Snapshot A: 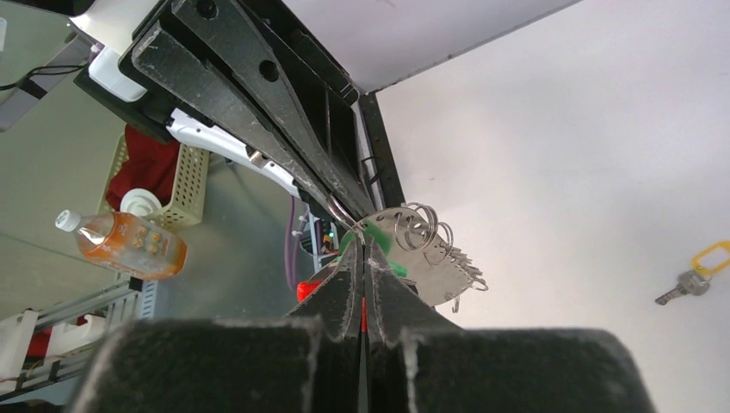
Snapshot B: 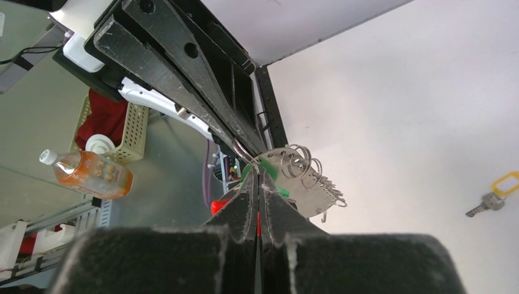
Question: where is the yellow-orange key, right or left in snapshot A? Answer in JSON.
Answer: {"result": "right"}

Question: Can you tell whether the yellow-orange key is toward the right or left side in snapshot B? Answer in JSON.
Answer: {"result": "right"}

